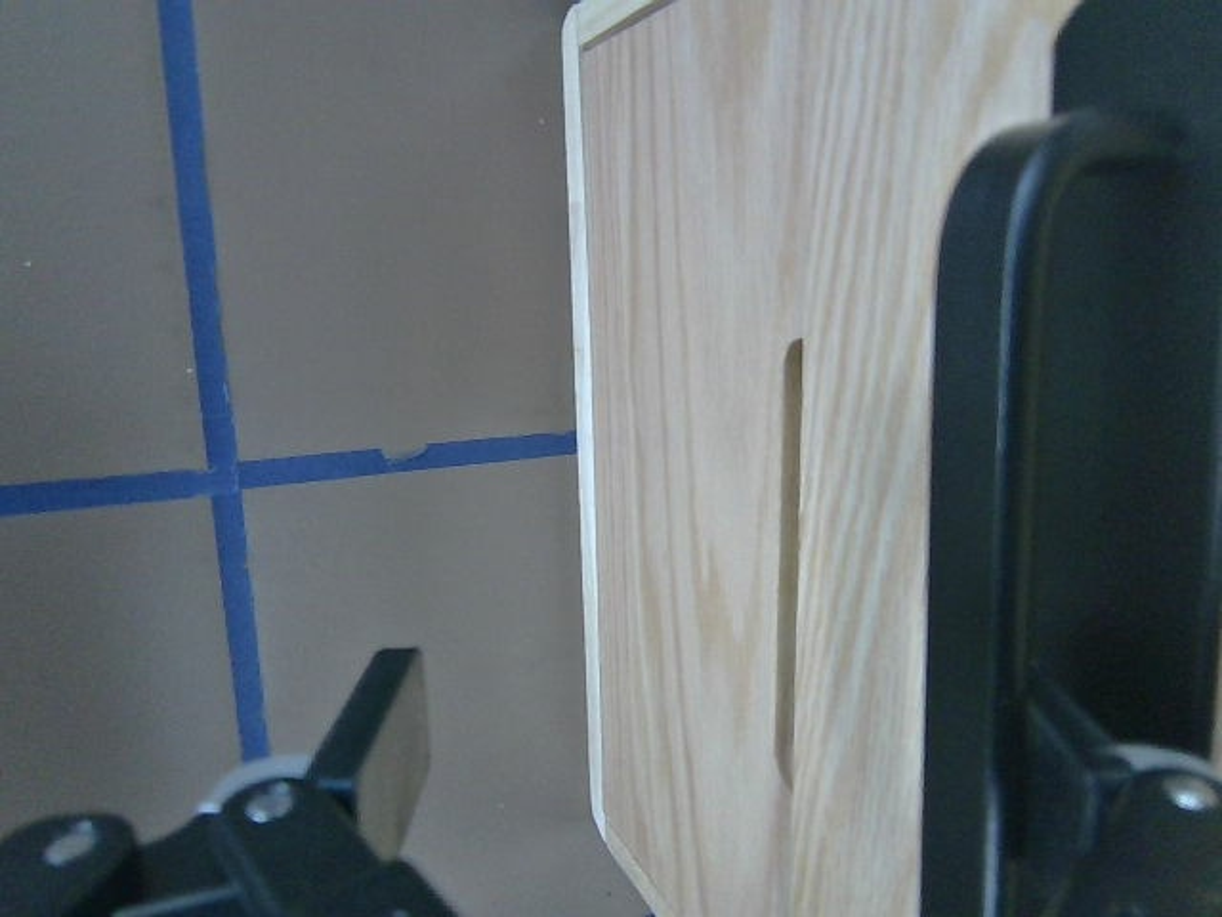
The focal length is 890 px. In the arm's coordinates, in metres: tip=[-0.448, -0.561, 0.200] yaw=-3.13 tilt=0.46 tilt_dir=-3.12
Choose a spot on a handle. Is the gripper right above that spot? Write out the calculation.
Handle: pixel (1012, 190)
Spot straight below the gripper: (433, 465)
Gap right in the image ≈ 0.029 m
Gap up in the image ≈ 0.081 m
Image right, in the arm's axes = (cos(yaw), sin(yaw)) = (cos(-3.13), sin(-3.13)) = (-1.000, -0.012)
Image up, in the arm's axes = (-sin(yaw), cos(yaw)) = (0.012, -1.000)
Move = gap right × image right + gap up × image up = 0.029 × (-1.000, -0.012) + 0.081 × (0.012, -1.000) = (-0.028, -0.081) m
Target = tip + move = (-0.448, -0.561) + (-0.028, -0.081) = (-0.476, -0.642) m
Length of the move = √((-0.028)² + (-0.081)²) = 0.086 m
Lined up (within 0.02 m)? 0.086 ≥ 0.02, so no
